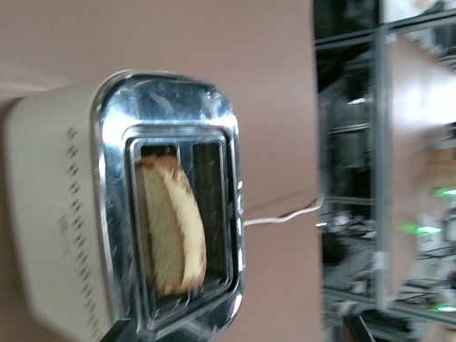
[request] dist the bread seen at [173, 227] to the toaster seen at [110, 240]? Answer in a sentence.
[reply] In the real scene, the bread and the toaster are separated by 4.4 centimeters, point to point.
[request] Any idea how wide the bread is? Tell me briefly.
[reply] The real width of the bread is roughly 4.3 centimeters.
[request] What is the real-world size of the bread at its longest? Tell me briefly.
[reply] The longest measurement of the bread is around 10.8 centimeters.
